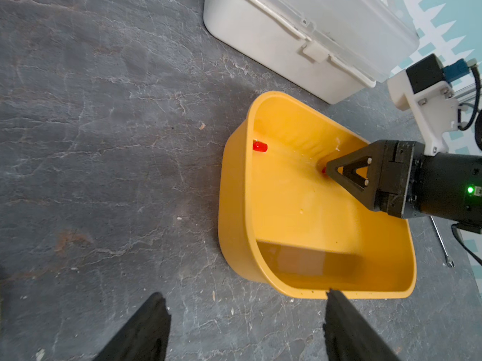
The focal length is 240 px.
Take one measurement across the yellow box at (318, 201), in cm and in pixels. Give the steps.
Real size ≈ 16.6 cm
Opposite edges: (315, 298), (321, 114)
Apparent size = √((321 - 315)² + (298 - 114)²) = 184 px
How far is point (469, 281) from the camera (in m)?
0.542
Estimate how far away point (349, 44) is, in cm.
29.4
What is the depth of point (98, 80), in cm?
19.7
